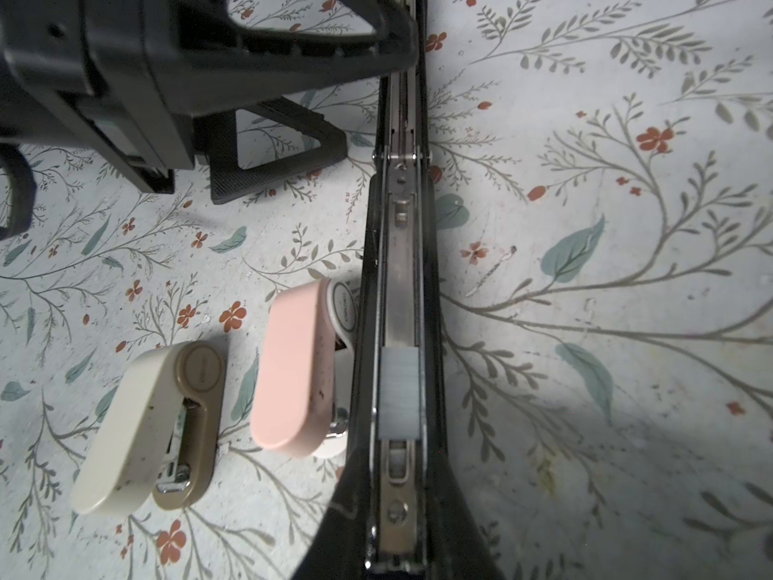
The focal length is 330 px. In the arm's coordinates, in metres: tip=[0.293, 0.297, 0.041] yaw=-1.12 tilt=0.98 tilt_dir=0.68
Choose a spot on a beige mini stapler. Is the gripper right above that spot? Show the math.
Beige mini stapler: at (148, 427)
Spot straight below the gripper: (395, 468)
Gap right in the picture ≈ -0.102 m
Gap up in the picture ≈ 0.014 m
Picture right, in the arm's axes = (cos(yaw), sin(yaw)) = (cos(-1.12), sin(-1.12)) = (0.436, -0.900)
Picture up, in the arm's axes = (-sin(yaw), cos(yaw)) = (0.900, 0.436)
Move = gap right × picture right + gap up × picture up = -0.102 × (0.436, -0.900) + 0.014 × (0.900, 0.436) = (-0.032, 0.098) m
Target = tip + move = (0.293, 0.297) + (-0.032, 0.098) = (0.261, 0.395) m
Distance to move = √((-0.032)² + 0.098²) = 0.103 m
Lined up (within 0.02 m)? 0.103 ≥ 0.02, so no
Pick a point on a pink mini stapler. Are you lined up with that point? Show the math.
Pink mini stapler: at (293, 371)
Spot straight below the gripper: (395, 468)
Gap right in the picture ≈ -0.034 m
Gap up in the picture ≈ 0.028 m
Picture right, in the arm's axes = (cos(yaw), sin(yaw)) = (cos(-1.12), sin(-1.12)) = (0.436, -0.900)
Picture up, in the arm's axes = (-sin(yaw), cos(yaw)) = (0.900, 0.436)
Move = gap right × picture right + gap up × picture up = -0.034 × (0.436, -0.900) + 0.028 × (0.900, 0.436) = (0.010, 0.043) m
Target = tip + move = (0.293, 0.297) + (0.010, 0.043) = (0.303, 0.340) m
Distance to move = √(0.010² + 0.043²) = 0.044 m
Lined up (within 0.02 m)? 0.044 ≥ 0.02, so no
